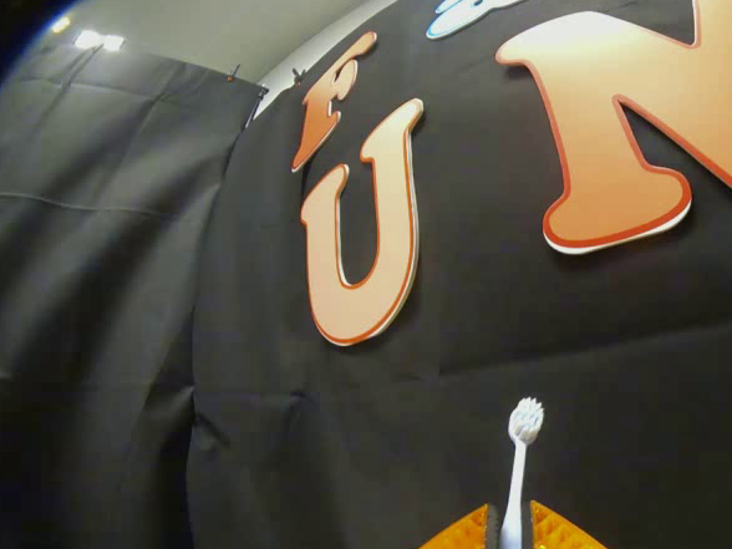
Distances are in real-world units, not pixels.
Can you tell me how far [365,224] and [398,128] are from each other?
0.150 metres

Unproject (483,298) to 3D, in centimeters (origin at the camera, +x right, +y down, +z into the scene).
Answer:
(10.3, 2.3, 33.9)

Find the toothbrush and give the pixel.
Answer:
(518, 472)

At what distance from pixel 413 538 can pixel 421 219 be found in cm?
40.6

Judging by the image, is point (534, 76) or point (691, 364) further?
point (534, 76)

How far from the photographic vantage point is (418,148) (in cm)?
45.1

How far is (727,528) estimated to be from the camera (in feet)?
0.428

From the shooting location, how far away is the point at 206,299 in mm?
826

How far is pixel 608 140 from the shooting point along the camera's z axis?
26.2 centimetres

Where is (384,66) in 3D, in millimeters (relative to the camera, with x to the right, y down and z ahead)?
(-6, -412, 614)

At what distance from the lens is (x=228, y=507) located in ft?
2.114

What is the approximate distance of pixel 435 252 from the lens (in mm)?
396

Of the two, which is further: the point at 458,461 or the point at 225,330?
the point at 225,330

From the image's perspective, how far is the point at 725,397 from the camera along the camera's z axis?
16.4 cm

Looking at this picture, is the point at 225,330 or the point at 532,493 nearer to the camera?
the point at 532,493

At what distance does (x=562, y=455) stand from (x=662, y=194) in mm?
244

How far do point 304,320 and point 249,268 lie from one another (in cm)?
24.3

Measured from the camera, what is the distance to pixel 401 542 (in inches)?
14.70
